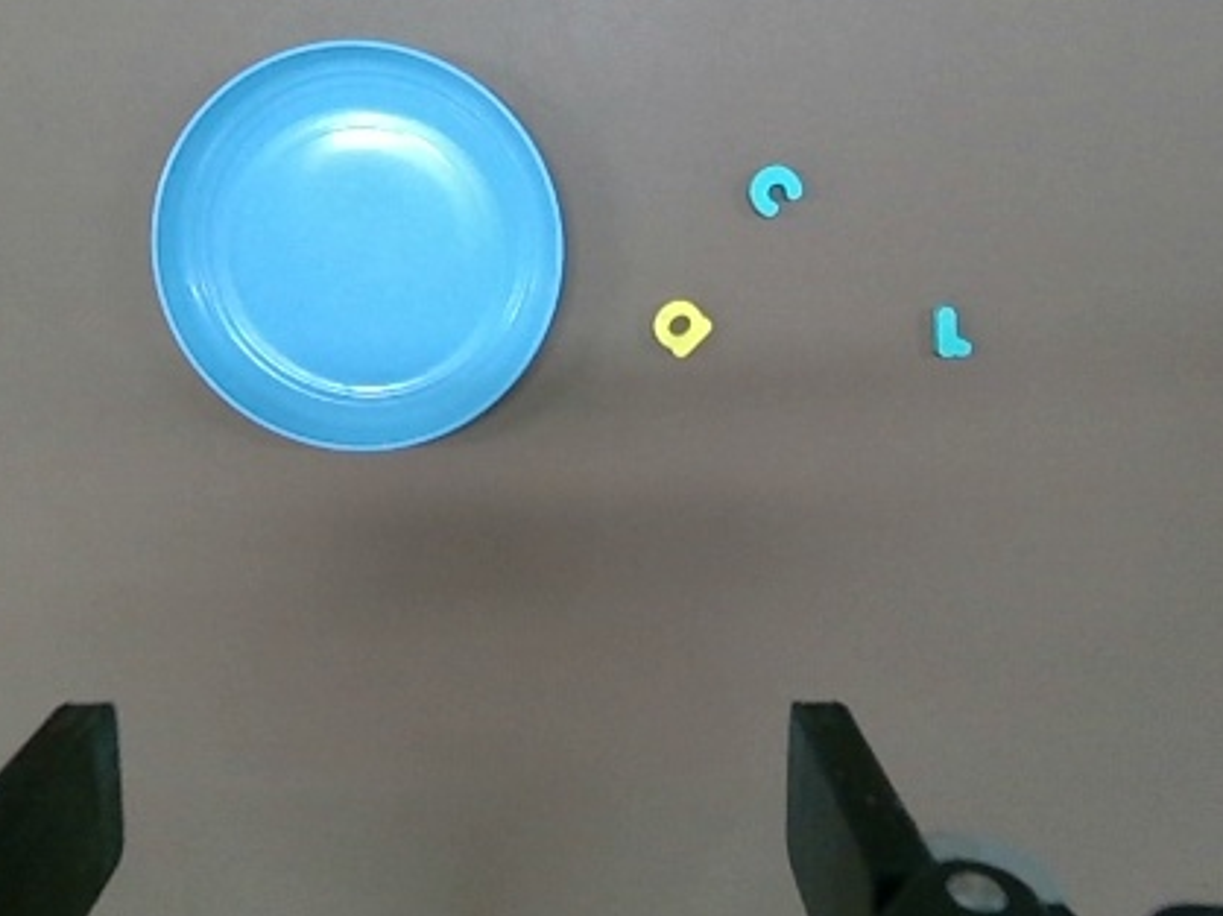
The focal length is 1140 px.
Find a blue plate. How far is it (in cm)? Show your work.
Pixel: (355, 232)
Opposite edges: (153, 245), (563, 245)
Apparent span = 563 − 153 = 410 px
True span ≈ 19.8 cm
Depth = focal length × true span ÷ apparent span = 1140 × 19.8 ÷ 410 = 55.1 cm
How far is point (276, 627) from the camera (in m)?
0.60
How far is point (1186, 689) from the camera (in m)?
0.59
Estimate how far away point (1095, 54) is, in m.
0.54
